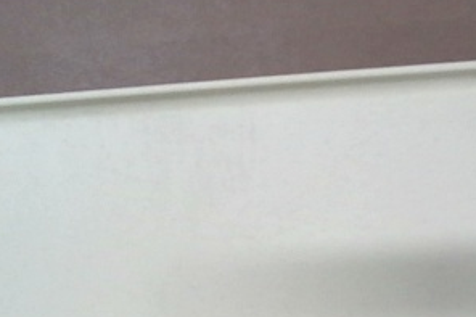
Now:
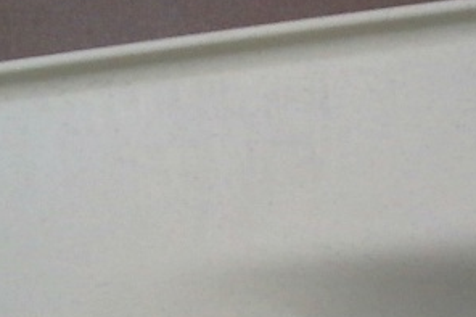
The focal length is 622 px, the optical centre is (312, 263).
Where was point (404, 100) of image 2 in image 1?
[309, 137]
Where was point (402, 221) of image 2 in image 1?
[305, 222]
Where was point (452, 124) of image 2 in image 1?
[342, 155]
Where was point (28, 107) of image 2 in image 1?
[38, 127]
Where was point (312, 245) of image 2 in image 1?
[240, 236]
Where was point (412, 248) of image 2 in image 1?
[311, 241]
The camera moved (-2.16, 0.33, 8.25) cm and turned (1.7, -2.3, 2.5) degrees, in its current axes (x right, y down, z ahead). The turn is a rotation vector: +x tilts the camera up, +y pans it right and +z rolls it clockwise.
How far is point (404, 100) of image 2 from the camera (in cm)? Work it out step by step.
Same point in image 1: (309, 137)
Lens distortion: small
With the camera's turn undone = (309, 137) rotated by (-1.7, 2.3, -2.5) degrees = (329, 156)
Shift in x = 329 - 404 = -75 px
Pixels from centre = 329 - 312 = 17 px
Depth = (focal length * move right - pixels from centre * move ahead) / shift = (622 * (-2.16) - 17 * 8.25) / (-75) = (-1343.52 - 140.25) / (-75) = -1483.77 / (-75) = 19.8 cm
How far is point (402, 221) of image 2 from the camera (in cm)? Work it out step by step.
Same point in image 1: (305, 222)
Lens distortion: small
With the camera's turn undone = (305, 222) rotated by (-1.7, 2.3, -2.5) degrees = (329, 240)
Shift in x = 329 - 402 = -73 px
Pixels from centre = 329 - 312 = 17 px
Depth = (focal length * move right - pixels from centre * move ahead) / shift = (622 * (-2.16) - 17 * 8.25) / (-73) = (-1343.52 - 140.25) / (-73) = -1483.77 / (-73) = 20.3 cm
